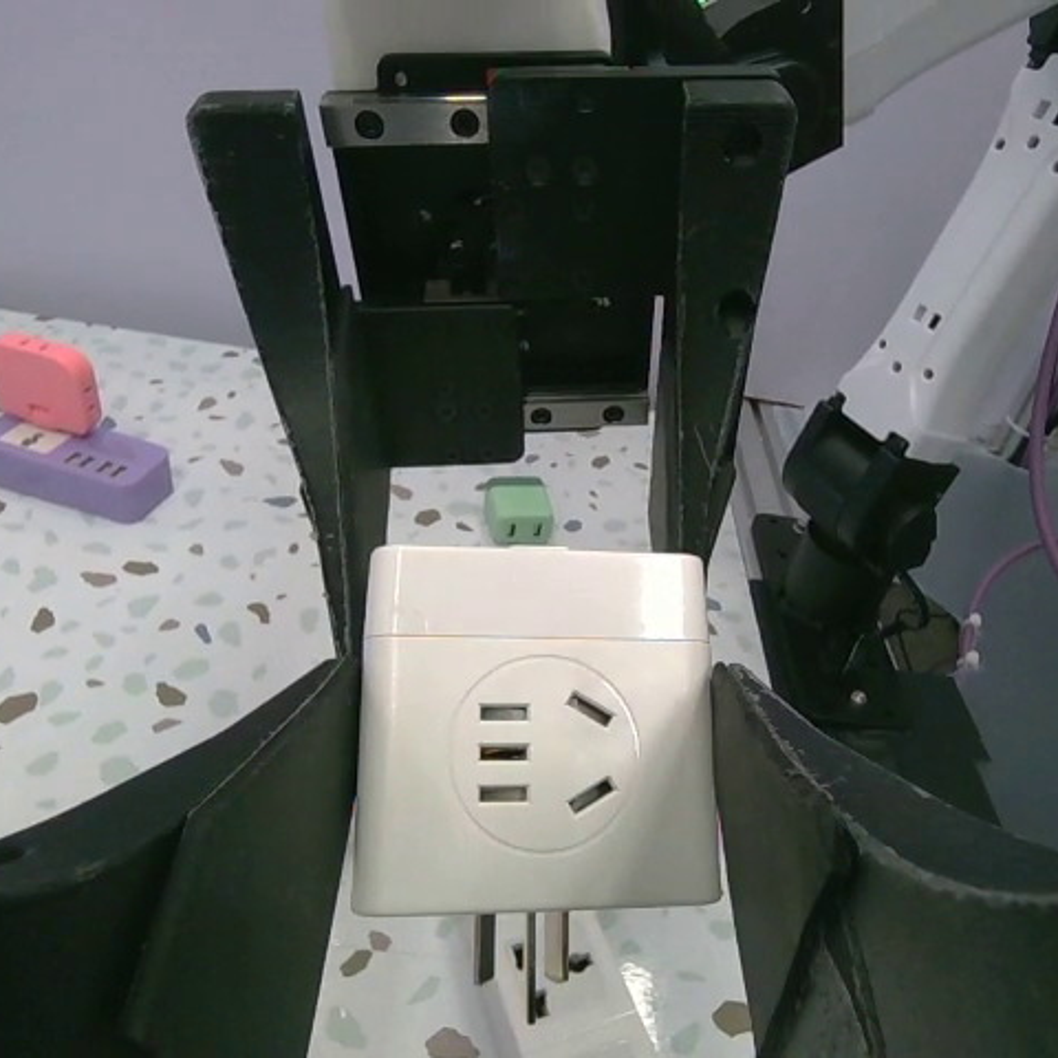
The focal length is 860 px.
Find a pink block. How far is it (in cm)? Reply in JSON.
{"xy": [42, 380], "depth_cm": 52.4}
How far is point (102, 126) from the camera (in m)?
0.665
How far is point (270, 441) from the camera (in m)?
0.639
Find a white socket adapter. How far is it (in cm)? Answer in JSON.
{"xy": [536, 748], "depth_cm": 13.7}
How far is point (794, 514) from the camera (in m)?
0.682
